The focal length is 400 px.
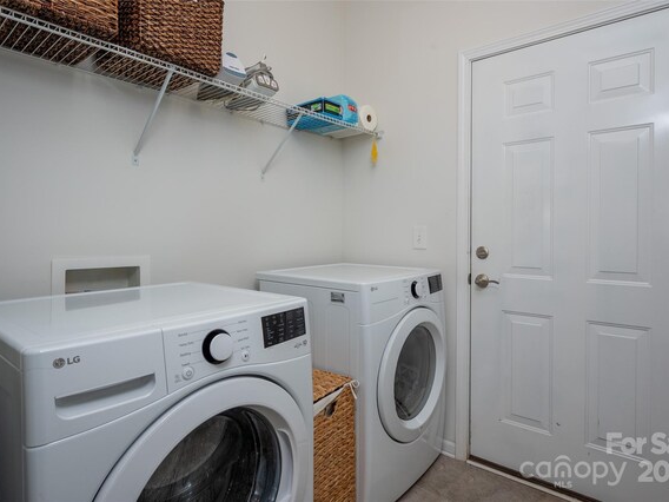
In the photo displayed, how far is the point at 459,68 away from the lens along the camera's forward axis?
1935mm

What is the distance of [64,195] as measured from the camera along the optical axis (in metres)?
1.37

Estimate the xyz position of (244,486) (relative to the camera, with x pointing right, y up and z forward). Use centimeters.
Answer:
(-25, -65, 110)

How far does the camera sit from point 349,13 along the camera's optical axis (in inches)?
94.9

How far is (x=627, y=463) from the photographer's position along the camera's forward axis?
1548 mm

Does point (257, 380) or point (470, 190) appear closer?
point (257, 380)

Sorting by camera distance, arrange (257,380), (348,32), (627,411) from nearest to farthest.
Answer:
(257,380), (627,411), (348,32)

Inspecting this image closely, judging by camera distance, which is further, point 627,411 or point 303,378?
point 627,411

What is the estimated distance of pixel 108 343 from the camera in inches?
30.2

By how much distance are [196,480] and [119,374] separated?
0.45 metres

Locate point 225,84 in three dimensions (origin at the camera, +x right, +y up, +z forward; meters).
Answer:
(-0.40, 0.61, 1.47)

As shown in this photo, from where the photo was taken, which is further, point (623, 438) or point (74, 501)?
point (623, 438)

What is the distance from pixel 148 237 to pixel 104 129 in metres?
0.42

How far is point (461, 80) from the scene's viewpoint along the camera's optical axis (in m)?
1.93

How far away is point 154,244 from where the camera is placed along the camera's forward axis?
1597 millimetres

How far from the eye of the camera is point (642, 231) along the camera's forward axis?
1.50 meters

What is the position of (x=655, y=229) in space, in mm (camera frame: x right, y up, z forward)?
(1236, 84, 1469)

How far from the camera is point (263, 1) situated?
195 cm

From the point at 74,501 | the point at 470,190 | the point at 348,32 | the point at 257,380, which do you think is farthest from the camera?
the point at 348,32

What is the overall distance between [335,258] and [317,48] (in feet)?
3.98

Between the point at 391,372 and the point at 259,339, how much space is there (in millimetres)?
709

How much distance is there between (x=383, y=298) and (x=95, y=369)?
39.1 inches

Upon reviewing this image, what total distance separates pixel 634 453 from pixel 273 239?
1.82 metres
